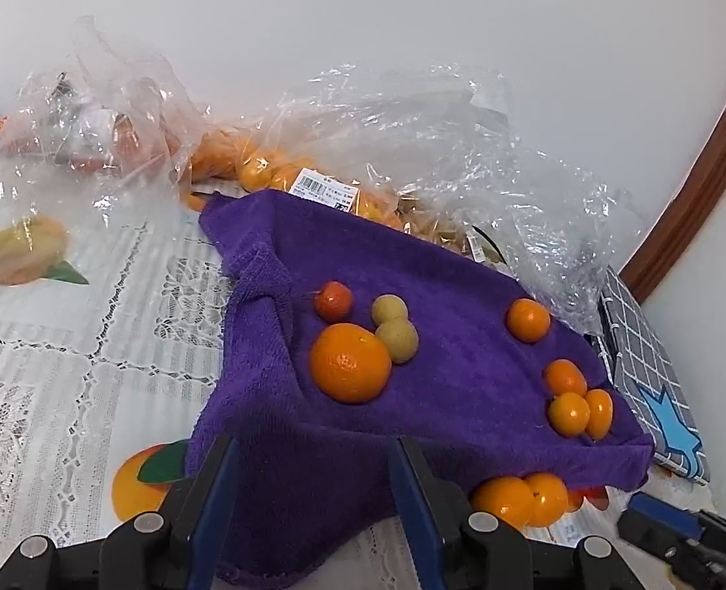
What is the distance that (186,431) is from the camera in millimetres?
143

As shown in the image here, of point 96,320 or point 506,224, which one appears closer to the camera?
point 96,320

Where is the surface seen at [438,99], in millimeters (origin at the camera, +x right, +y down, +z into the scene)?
(91, -227, 420)

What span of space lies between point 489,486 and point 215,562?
5.61 inches

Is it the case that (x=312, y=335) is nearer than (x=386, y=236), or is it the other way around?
(x=312, y=335)

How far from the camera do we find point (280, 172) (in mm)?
364

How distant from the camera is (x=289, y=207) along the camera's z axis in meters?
0.285

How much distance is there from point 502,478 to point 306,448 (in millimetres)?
107

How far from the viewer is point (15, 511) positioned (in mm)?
80

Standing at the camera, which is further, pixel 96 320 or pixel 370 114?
pixel 370 114

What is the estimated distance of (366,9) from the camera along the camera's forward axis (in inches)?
13.76

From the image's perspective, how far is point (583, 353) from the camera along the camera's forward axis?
0.360 metres

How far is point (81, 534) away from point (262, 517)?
6.4cm

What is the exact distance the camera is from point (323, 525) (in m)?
0.123

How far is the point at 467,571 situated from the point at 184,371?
14.8cm

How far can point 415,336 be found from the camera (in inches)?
9.27

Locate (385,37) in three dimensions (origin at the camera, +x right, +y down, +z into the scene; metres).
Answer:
(0.033, -0.283, 0.374)

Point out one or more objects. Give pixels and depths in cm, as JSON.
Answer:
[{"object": "big orange", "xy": [349, 363], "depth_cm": 18.2}]
